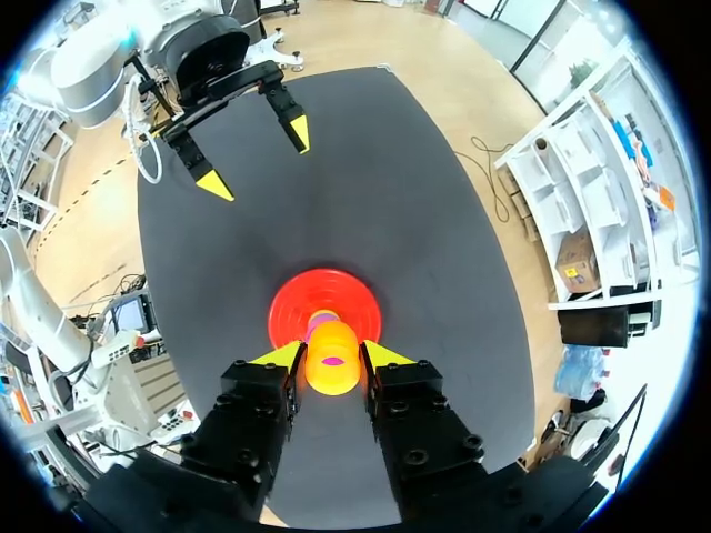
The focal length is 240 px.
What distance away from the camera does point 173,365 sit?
1.039 feet

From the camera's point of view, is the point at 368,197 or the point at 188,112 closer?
the point at 188,112

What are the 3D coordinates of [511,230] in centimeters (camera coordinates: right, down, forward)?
(112.3, -19.2, 124.8)

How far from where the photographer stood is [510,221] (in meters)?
1.258

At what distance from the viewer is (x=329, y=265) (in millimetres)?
370

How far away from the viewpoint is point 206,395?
31.4 cm

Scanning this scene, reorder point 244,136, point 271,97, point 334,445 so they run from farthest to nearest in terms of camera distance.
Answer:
point 244,136 > point 334,445 > point 271,97

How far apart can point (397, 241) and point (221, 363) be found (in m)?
0.363

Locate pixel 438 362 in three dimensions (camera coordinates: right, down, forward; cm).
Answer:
(17.1, 18.3, 36.2)

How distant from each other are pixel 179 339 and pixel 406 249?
43.0 centimetres

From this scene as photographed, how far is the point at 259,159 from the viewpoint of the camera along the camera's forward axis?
15.23 inches

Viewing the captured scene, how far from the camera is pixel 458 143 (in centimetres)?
132.0

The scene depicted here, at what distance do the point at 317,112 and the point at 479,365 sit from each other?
60.4 centimetres

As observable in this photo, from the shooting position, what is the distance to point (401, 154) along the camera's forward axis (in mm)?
415

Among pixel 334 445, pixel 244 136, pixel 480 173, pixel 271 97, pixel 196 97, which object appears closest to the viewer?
pixel 196 97

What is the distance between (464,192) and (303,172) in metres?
0.318

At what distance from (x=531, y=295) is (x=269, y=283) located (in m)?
1.643

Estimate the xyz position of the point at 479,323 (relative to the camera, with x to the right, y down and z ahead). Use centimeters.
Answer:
(26.2, 12.2, 38.0)

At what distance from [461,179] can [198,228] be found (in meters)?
0.517

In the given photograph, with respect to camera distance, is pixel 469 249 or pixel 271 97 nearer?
pixel 271 97

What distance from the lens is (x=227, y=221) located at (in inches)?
14.35

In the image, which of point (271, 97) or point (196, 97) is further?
point (271, 97)

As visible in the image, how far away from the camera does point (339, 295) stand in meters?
0.340
